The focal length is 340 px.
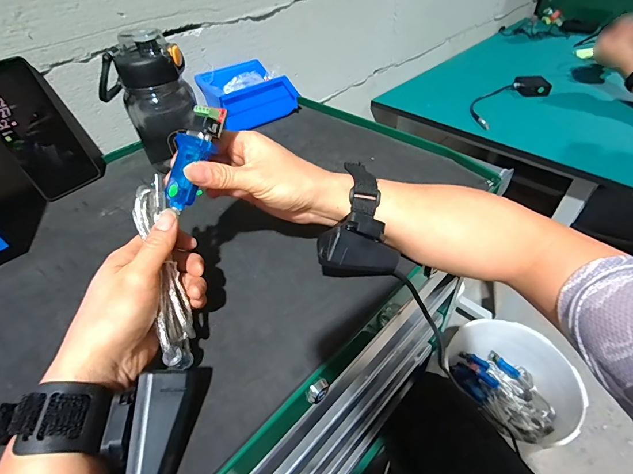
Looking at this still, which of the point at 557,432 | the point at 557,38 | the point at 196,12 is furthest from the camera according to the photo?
the point at 557,38

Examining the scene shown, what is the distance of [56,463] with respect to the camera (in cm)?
17.7

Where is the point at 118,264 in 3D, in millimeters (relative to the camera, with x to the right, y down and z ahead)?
(-142, 20, 245)

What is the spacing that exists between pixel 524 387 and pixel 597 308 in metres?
0.843

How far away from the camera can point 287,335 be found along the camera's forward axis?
0.295 m

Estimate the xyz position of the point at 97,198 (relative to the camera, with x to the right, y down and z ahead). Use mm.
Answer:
(-297, -53, 462)

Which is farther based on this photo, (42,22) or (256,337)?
(42,22)

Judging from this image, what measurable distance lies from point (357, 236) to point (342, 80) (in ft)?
2.180

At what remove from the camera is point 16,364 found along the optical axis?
293mm

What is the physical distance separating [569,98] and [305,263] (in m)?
0.956

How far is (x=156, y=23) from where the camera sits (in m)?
0.496

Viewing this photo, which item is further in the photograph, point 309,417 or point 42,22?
point 42,22

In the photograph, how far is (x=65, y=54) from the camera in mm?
439

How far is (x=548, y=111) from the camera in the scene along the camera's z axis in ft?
2.781

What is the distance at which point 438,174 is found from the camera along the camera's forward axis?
0.451m

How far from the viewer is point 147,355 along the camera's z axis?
0.246m

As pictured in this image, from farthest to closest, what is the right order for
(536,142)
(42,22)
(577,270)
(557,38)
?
(557,38) > (536,142) > (42,22) > (577,270)

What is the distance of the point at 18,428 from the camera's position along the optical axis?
17.9cm

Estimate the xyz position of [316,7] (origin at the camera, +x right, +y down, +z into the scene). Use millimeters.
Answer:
(1, -458, 679)

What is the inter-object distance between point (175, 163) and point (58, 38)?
31.7 cm

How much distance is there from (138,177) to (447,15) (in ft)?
3.357

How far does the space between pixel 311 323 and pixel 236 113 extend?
382 mm

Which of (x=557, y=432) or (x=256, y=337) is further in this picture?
(x=557, y=432)
